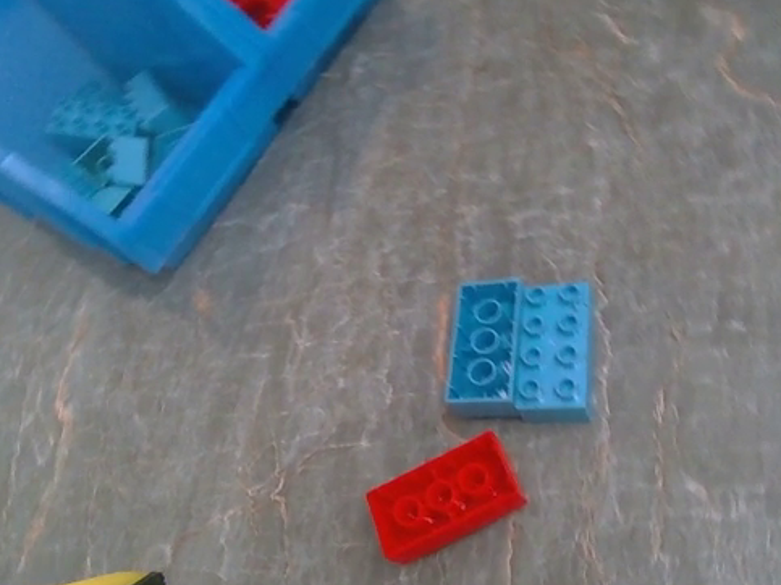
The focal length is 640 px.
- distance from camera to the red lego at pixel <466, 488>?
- Approximately 27.3 centimetres.
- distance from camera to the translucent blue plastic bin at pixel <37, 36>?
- Approximately 48.6 centimetres.
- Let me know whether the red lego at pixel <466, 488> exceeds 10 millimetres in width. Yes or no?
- Yes
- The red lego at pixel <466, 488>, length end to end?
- My estimate is 6.6 centimetres.
